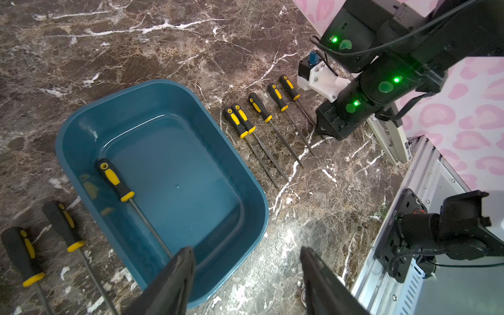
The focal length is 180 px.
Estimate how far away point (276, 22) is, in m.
0.468
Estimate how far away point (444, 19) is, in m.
0.159
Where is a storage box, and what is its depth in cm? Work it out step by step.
Position in the image: (79, 128)
Edge pixels: (104, 97), (228, 278)
Size in the image = sqrt((228 - 104)^2 + (278 - 97)^2) = 219 px
Physical size: about 24.7 cm
Distance = focal length * physical size / size in the image = 180 * 24.7 / 219 = 20.3 cm
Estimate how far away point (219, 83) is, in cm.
35.3
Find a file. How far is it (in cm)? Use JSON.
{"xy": [116, 178], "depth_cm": 23.4}
